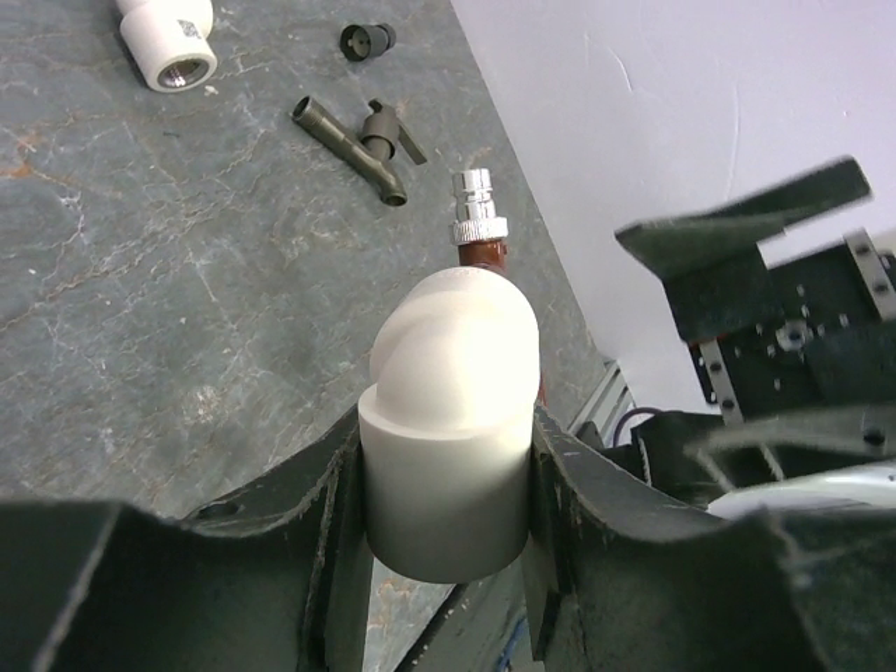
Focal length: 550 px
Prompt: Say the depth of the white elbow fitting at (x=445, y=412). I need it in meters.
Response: About 0.098m.

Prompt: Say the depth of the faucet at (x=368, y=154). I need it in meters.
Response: About 0.413m.

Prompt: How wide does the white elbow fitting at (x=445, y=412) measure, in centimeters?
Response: About 3.3cm.

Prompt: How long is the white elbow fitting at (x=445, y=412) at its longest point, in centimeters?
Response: About 6.7cm.

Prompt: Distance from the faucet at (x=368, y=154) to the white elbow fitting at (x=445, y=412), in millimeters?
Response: About 356mm.

